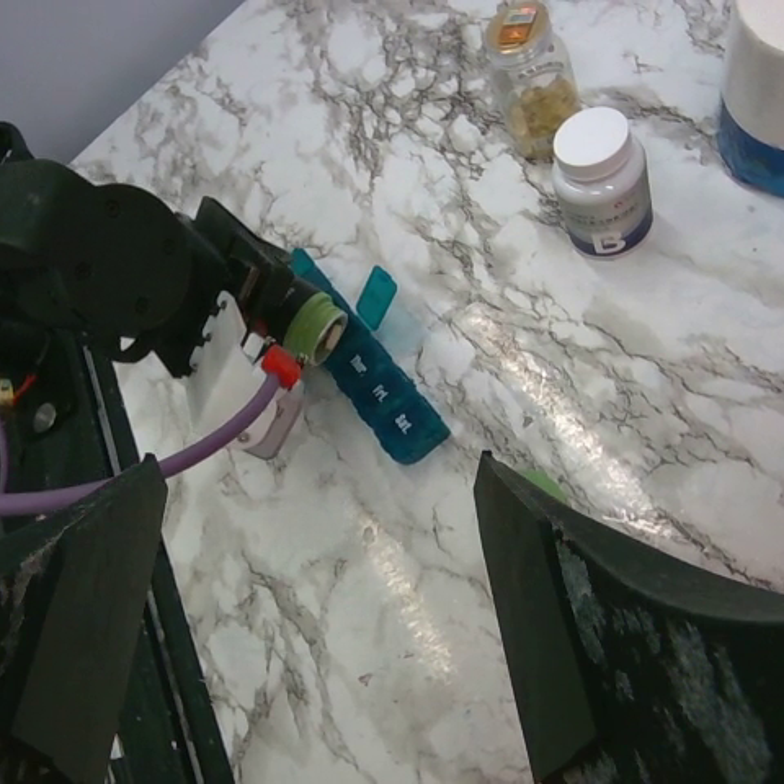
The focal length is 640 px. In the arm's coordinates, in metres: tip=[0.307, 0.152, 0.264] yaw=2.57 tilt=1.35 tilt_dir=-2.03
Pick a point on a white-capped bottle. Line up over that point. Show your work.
White-capped bottle: at (603, 191)
Spot straight below the gripper: (536, 606)
Offset right in the image ≈ 0.079 m
Offset up in the image ≈ 0.203 m
Image right, in the arm's axes = (cos(yaw), sin(yaw)) = (cos(2.57), sin(2.57)) = (-0.841, 0.541)
Image up, in the arm's axes = (-sin(yaw), cos(yaw)) = (-0.541, -0.841)
Move = offset right × image right + offset up × image up = 0.079 × (-0.841, 0.541) + 0.203 × (-0.541, -0.841) = (-0.176, -0.128) m
New position = tip + move = (0.307, 0.152) + (-0.176, -0.128) = (0.131, 0.024) m
Length of the move = √((-0.176)² + (-0.128)²) = 0.218 m
Already lined up (within 0.02 m)? 0.218 ≥ 0.02, so no
